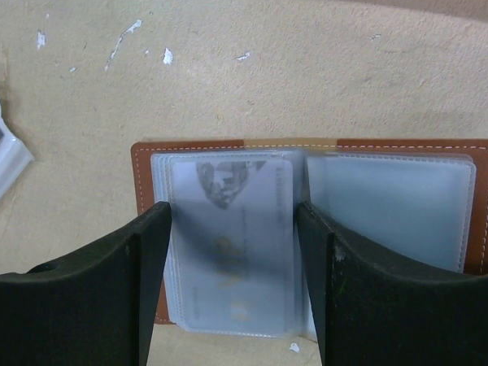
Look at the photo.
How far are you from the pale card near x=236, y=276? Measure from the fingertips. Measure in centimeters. 3.3 centimeters
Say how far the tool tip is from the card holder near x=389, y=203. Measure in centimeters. 6.8 centimeters
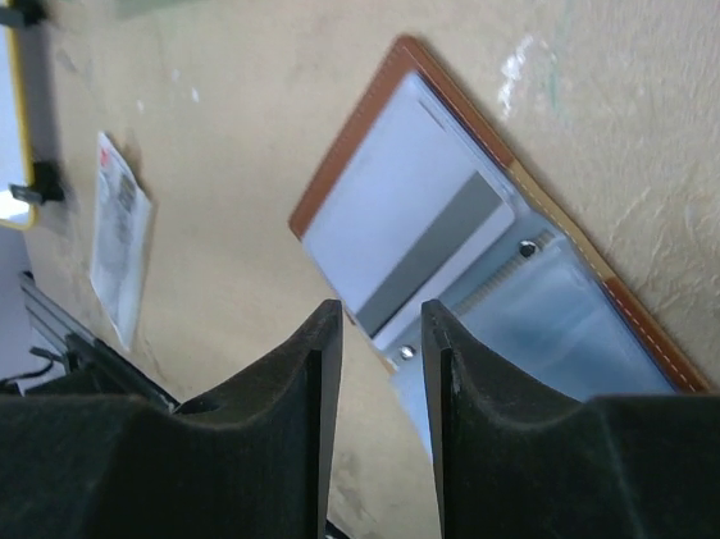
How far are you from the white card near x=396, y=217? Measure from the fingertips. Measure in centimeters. 4.2 centimeters
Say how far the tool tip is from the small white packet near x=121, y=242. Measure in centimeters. 30.3 centimeters
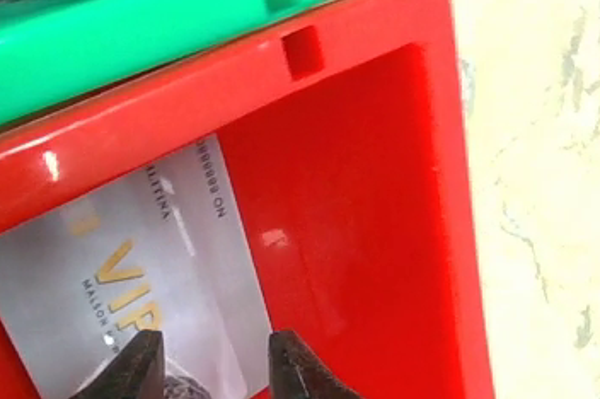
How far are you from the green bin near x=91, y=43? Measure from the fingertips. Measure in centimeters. 8.2 centimeters
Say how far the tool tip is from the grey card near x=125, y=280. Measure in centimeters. 3.4 centimeters
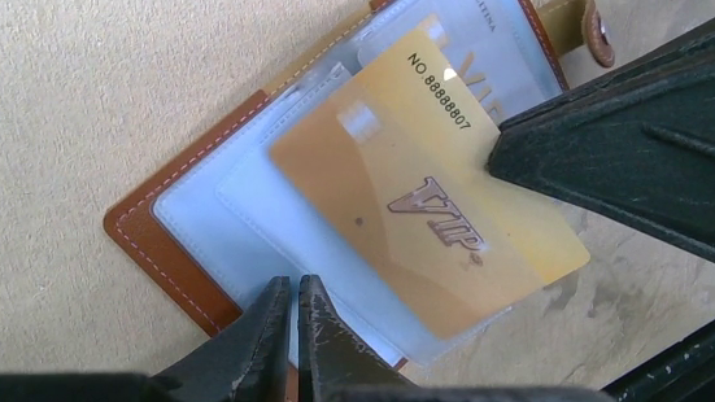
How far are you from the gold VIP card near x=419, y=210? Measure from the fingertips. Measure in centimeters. 4.2 centimeters
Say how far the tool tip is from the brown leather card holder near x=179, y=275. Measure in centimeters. 3.3 centimeters
